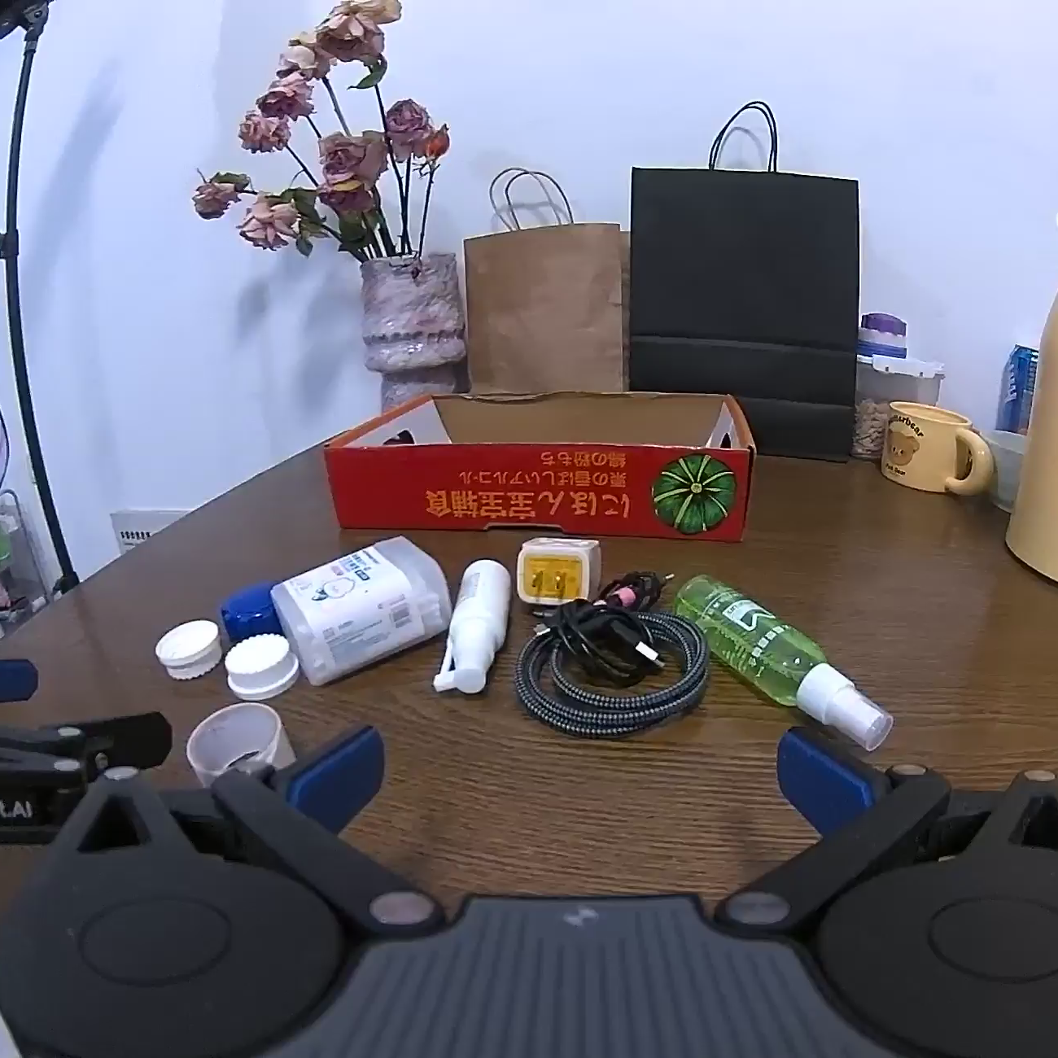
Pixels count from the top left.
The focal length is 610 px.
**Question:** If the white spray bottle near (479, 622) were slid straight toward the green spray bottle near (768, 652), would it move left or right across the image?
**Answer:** right

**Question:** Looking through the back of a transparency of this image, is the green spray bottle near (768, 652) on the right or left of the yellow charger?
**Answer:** left

